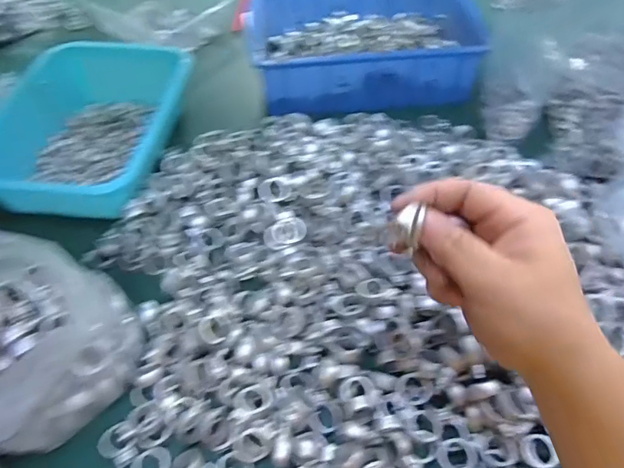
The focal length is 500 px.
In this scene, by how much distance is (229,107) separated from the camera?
0.856 m

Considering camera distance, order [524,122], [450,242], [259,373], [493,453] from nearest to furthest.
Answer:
[450,242], [493,453], [259,373], [524,122]

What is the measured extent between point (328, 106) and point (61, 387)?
0.474 meters

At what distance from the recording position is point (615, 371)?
235mm

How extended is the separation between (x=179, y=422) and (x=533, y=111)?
513mm

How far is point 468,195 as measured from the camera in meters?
0.258

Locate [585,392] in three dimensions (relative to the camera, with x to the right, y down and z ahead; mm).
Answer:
(133, 77, 235)

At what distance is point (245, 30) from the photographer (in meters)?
0.814

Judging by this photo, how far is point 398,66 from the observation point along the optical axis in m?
0.642

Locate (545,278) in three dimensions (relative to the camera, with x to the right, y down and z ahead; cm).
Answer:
(11.2, 2.1, 23.4)

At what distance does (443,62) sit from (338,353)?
0.408 meters

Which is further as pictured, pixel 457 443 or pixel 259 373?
pixel 259 373

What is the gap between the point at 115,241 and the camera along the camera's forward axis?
51.5 cm

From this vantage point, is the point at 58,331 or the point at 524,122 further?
the point at 524,122

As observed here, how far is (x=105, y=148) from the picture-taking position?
615mm

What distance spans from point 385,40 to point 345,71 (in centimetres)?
10.2

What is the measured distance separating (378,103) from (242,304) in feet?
1.180

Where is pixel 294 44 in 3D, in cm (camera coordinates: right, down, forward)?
(-2.4, -26.1, 70.7)

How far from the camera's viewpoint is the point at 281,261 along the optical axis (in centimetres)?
47.8

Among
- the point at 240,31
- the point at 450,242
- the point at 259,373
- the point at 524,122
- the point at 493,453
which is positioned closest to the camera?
the point at 450,242

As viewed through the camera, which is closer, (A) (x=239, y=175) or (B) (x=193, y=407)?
(B) (x=193, y=407)

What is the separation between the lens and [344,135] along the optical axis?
0.522m

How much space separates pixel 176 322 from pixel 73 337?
91 millimetres
